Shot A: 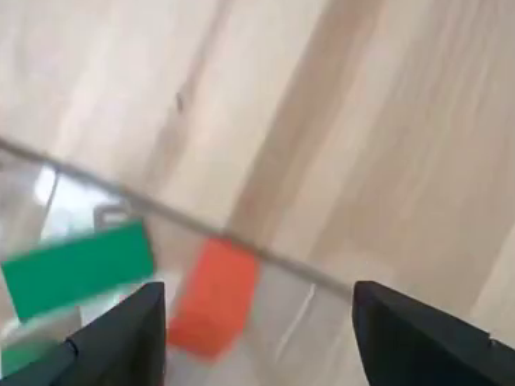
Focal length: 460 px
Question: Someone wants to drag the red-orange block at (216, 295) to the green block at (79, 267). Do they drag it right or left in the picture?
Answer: left

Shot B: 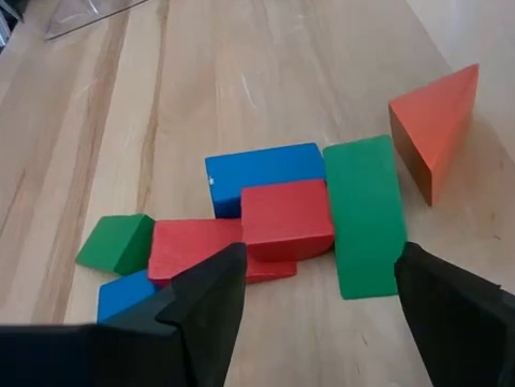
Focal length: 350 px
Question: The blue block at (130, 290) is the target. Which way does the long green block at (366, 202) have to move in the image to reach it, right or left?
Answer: left

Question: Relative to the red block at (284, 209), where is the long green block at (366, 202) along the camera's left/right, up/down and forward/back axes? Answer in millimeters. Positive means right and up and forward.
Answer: [34, 3, -4]

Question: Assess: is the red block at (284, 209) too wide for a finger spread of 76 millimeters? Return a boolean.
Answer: false

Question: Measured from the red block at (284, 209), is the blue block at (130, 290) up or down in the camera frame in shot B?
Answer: down

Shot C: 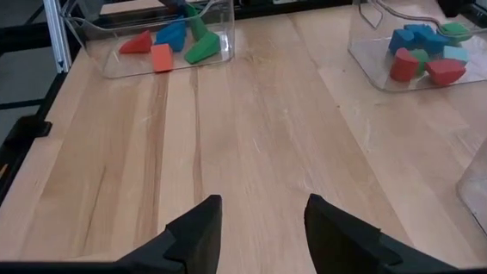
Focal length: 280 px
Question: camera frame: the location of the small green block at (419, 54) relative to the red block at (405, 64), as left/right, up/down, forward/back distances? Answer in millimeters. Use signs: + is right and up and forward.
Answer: [25, 16, 9]

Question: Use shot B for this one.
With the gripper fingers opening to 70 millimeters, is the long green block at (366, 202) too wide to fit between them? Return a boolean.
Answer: false

